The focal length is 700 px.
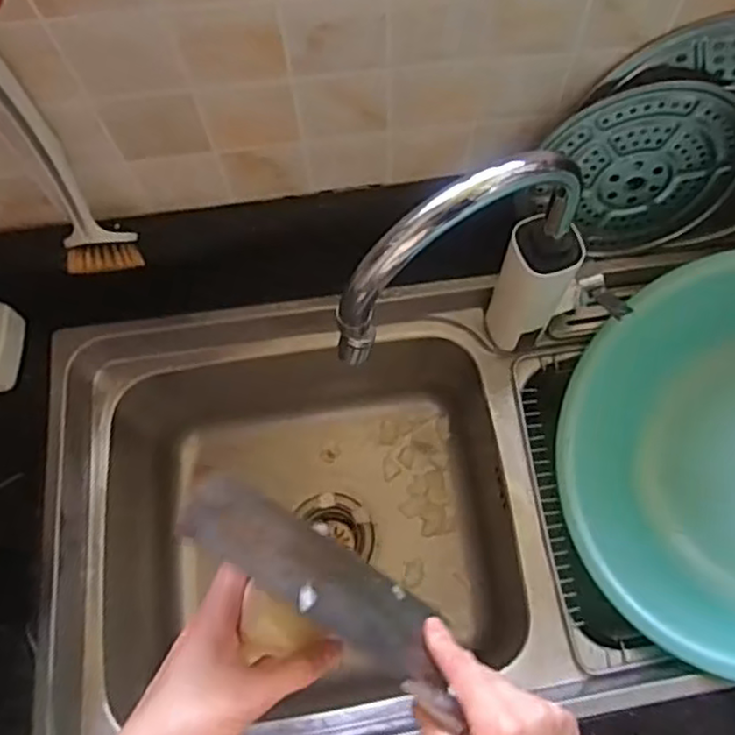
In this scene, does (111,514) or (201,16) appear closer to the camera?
(201,16)

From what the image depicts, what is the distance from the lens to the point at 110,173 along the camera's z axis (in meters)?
0.604

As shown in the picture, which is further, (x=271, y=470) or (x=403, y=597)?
(x=271, y=470)

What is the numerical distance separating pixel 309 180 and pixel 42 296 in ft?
0.989

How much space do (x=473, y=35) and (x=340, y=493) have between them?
23.28 inches

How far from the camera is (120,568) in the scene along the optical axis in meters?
0.787

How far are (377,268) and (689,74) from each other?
0.347 metres

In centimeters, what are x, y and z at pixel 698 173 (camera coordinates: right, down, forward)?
(32.4, -18.9, 64.0)

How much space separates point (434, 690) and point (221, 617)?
134 mm

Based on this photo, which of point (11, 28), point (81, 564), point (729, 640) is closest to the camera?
point (11, 28)

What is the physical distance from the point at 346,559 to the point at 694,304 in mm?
453

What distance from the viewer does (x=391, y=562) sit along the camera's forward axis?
881mm

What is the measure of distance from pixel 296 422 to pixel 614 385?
40.5 cm

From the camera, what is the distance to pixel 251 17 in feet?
1.543

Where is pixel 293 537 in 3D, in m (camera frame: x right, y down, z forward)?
(-0.042, 0.099, 0.424)

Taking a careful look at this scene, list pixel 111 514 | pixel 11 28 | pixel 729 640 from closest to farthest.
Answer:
pixel 11 28, pixel 729 640, pixel 111 514

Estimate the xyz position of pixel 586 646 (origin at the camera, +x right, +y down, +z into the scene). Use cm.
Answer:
(20.7, 25.9, 65.3)

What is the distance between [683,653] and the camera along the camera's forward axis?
2.005ft

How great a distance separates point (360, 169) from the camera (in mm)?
644

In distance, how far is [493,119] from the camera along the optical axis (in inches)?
23.31

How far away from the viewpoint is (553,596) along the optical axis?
667 mm

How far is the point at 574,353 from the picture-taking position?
739 mm

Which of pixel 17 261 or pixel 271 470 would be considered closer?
pixel 17 261
